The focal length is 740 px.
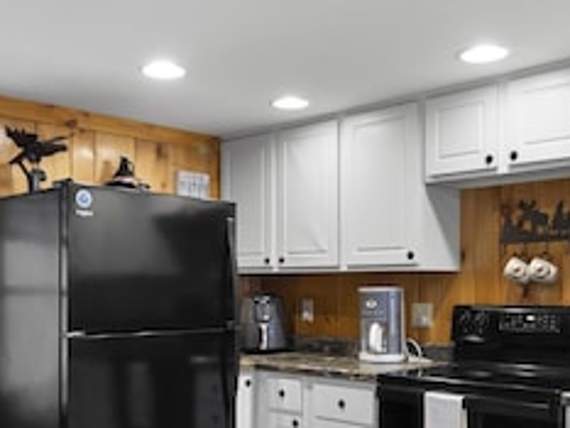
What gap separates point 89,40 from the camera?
2.69m

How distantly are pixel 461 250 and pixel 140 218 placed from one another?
149 cm

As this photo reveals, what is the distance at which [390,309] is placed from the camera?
3.48m

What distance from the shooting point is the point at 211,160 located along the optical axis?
429 centimetres

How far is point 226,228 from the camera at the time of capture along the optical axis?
332cm

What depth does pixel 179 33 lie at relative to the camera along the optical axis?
2.64m

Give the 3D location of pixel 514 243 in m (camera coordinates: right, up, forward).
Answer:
(1.02, -0.14, 3.29)

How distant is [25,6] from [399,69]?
4.71 feet

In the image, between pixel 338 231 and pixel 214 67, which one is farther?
pixel 338 231

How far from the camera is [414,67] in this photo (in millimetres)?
3024

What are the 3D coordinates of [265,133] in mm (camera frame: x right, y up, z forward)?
(-109, 417, 4063)

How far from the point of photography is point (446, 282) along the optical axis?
11.6 feet

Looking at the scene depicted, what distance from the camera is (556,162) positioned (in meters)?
2.90

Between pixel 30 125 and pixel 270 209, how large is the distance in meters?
1.27

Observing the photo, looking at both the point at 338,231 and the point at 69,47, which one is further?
the point at 338,231

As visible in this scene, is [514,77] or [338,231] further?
[338,231]

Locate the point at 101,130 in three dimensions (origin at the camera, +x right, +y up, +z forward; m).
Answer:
(-0.93, 0.40, 3.78)

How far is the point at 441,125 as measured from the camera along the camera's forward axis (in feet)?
10.8

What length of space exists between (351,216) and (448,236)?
47 centimetres

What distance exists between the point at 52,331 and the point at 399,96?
6.02 ft

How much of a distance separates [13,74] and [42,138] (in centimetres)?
53
